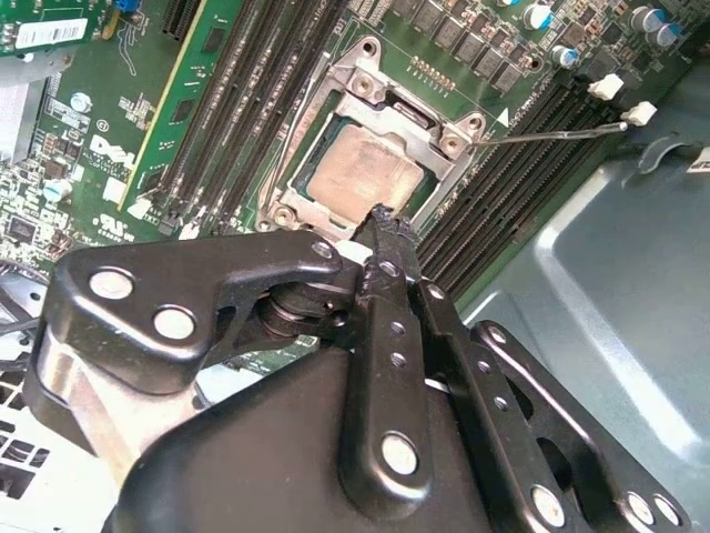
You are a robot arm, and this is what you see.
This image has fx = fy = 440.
lens-to-cpu cover at column 444, row 136 distance (centimetres) = 19.1
farther of the surface at column 245, row 138 and the surface at column 266, row 241 = surface at column 245, row 138
the surface at column 389, row 413 depth from viewpoint (centimetres) = 6.8
